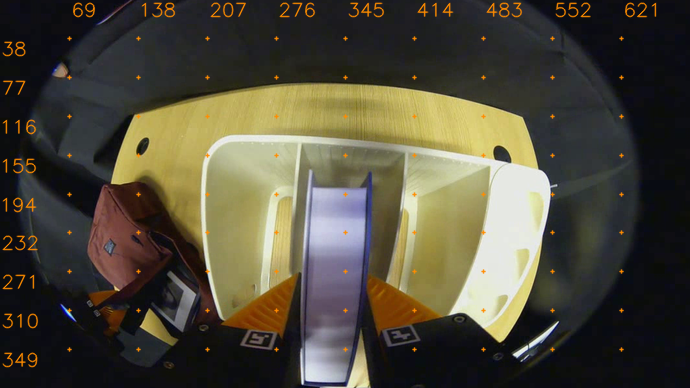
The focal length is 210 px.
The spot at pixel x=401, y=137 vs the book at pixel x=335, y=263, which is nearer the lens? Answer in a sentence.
Of the spot at pixel x=401, y=137 and the book at pixel x=335, y=263, the one in front from the camera's view is the book at pixel x=335, y=263.

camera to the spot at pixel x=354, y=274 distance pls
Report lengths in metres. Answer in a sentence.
The z-distance from the camera to the spot at pixel x=354, y=274 is 0.119 m.

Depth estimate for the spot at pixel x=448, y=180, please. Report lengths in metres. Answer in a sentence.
From the look of it, the spot at pixel x=448, y=180 is 0.211 m from the camera.

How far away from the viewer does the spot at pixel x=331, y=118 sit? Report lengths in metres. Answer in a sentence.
The picture puts the spot at pixel x=331, y=118 at a depth of 0.338 m.

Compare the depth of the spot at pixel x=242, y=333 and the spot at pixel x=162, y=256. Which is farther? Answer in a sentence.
As for the spot at pixel x=242, y=333 and the spot at pixel x=162, y=256, the farther away is the spot at pixel x=162, y=256.

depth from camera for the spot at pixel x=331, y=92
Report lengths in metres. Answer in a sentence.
The distance between the lens and the spot at pixel x=331, y=92 is 0.346 m.

